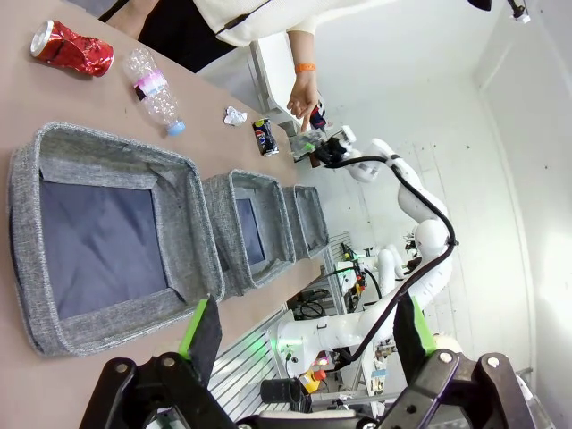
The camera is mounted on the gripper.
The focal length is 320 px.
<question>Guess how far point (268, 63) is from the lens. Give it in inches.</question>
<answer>I'd say 53.4 inches.</answer>
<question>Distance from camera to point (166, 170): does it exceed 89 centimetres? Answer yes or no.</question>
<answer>no</answer>
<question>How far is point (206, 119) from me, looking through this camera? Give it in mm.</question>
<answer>Depth: 700 millimetres.</answer>
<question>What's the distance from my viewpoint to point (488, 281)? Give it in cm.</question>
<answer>Maybe 325.4 centimetres.</answer>
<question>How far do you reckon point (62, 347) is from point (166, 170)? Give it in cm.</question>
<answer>They're about 31.5 centimetres apart.</answer>
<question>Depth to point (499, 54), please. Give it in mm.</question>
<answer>Estimated at 2281 millimetres.</answer>
